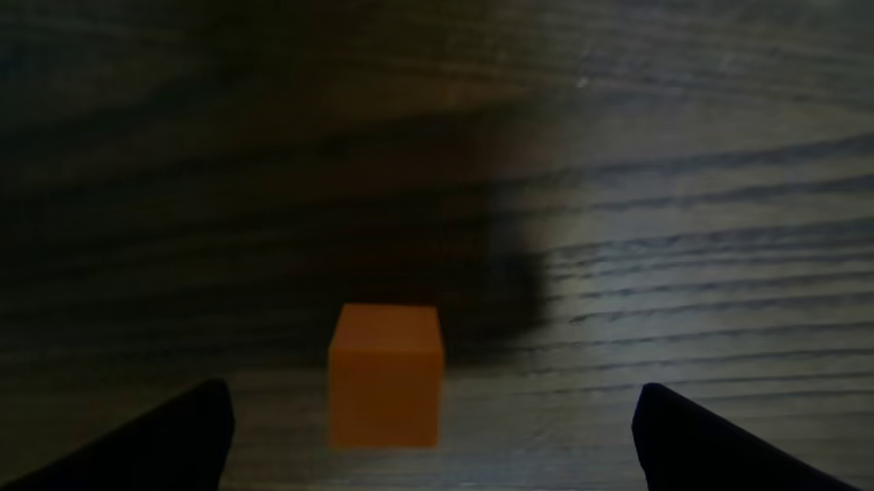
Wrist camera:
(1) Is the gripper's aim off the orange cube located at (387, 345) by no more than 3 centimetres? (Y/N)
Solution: Y
